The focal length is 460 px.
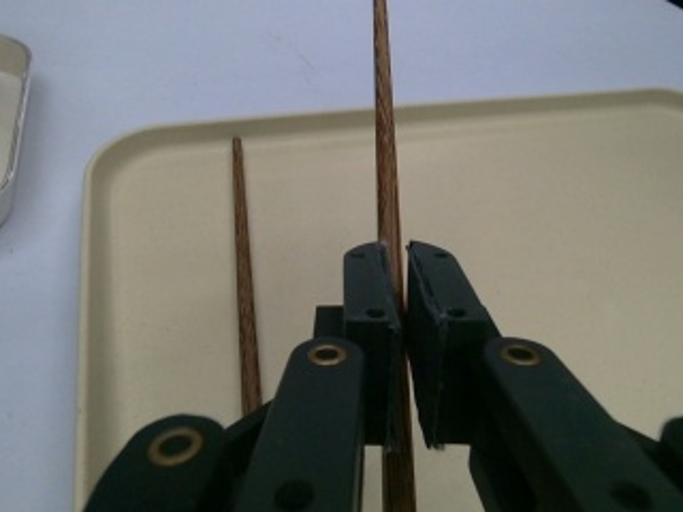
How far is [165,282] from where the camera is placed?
0.558ft

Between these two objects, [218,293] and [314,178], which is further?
[314,178]

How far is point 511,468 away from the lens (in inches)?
2.55

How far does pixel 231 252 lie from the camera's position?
0.183 m

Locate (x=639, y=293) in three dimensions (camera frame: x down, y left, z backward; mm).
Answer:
(16, -128, -196)

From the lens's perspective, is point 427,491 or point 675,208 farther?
point 675,208

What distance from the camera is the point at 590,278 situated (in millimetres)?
198

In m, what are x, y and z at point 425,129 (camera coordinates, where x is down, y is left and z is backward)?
(-0.071, -0.047, -0.259)

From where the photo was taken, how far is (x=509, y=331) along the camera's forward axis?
0.572 ft

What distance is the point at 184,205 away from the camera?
19.8 centimetres

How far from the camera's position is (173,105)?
0.253 m

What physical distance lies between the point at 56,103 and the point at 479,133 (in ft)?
0.749

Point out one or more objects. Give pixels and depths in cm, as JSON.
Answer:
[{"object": "tray", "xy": [588, 267], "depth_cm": 20.2}]

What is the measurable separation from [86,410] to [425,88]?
0.259 metres

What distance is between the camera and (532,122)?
0.280m

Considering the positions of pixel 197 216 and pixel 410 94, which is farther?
pixel 410 94

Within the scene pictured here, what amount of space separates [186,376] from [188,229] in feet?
0.216

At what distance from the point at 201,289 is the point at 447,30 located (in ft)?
1.000
